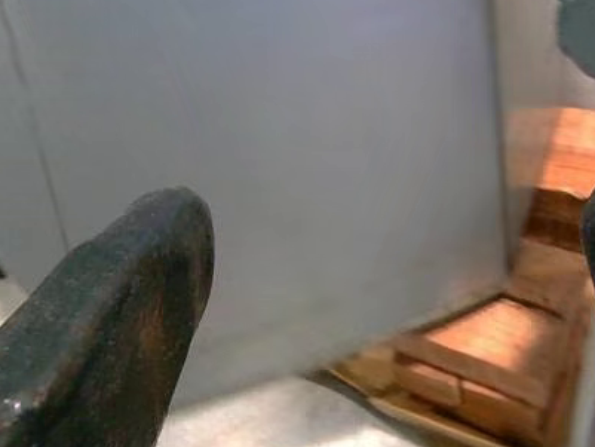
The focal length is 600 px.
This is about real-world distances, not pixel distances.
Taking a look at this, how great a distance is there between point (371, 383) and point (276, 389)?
0.532 feet

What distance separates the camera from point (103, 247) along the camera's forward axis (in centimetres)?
7.6

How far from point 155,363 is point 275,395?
3.006 ft

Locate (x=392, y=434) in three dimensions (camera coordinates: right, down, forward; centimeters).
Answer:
(13.7, 30.2, 85.7)

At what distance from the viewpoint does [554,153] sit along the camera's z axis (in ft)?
2.743

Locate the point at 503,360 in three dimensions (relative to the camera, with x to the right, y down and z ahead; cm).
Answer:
(24.4, 16.2, 69.2)

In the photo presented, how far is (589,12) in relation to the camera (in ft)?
1.356

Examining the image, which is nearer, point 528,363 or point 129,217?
point 129,217

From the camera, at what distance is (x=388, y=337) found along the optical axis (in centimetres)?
72.4

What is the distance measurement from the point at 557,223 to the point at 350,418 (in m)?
0.413

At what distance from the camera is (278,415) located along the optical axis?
93.4 cm

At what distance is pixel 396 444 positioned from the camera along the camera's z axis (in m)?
0.845

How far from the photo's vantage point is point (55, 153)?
1.570 ft

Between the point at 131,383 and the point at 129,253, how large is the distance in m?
0.015

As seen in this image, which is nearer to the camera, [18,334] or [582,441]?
[18,334]

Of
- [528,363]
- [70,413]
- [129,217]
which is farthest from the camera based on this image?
[528,363]

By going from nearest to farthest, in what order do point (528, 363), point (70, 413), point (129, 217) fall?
1. point (70, 413)
2. point (129, 217)
3. point (528, 363)

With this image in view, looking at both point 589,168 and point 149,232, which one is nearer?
point 149,232

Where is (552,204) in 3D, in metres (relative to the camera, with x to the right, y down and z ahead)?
(0.355, -0.026, 0.800)

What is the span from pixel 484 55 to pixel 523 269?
33.3cm

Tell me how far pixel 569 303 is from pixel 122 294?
2.411ft

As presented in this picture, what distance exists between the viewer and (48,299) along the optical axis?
6.8 cm

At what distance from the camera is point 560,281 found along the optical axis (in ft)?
2.372
